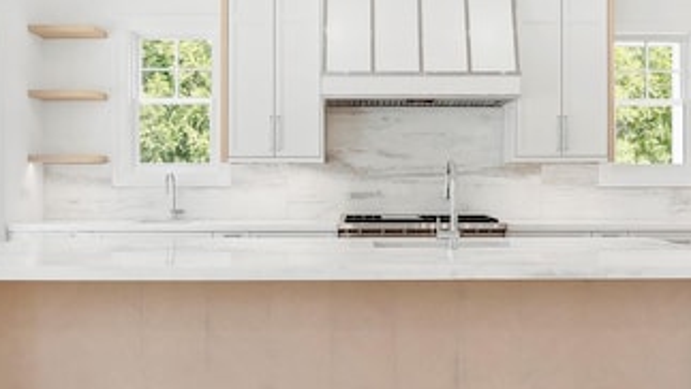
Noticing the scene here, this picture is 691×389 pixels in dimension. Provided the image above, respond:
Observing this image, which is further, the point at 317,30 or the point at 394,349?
the point at 317,30

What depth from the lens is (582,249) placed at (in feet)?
9.54

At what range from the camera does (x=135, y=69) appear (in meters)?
5.59

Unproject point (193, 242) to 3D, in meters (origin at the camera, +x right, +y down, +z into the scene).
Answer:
(-0.61, 0.19, 3.15)

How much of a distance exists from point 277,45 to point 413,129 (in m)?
1.10

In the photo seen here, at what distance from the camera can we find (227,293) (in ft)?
9.48

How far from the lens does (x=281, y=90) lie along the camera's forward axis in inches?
199

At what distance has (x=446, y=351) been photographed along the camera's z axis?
9.42 feet

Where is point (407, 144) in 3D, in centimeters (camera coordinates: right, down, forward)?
(44, -35, 539)

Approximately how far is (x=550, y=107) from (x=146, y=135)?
2.83m

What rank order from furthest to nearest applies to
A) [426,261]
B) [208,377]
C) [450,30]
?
[450,30], [208,377], [426,261]

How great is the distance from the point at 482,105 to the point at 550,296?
2.63 meters

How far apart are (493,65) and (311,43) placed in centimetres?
118

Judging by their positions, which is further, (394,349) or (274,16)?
(274,16)

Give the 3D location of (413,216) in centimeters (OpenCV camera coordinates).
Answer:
(47, 15, 529)

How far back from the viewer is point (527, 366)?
2859mm

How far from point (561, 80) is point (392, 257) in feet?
9.43

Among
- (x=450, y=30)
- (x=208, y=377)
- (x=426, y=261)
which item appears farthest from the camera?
(x=450, y=30)

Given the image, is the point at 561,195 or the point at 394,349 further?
the point at 561,195

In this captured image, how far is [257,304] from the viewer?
290 centimetres

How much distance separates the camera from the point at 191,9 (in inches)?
217

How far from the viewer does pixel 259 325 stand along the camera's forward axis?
9.49 feet

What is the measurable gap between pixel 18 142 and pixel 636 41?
170 inches
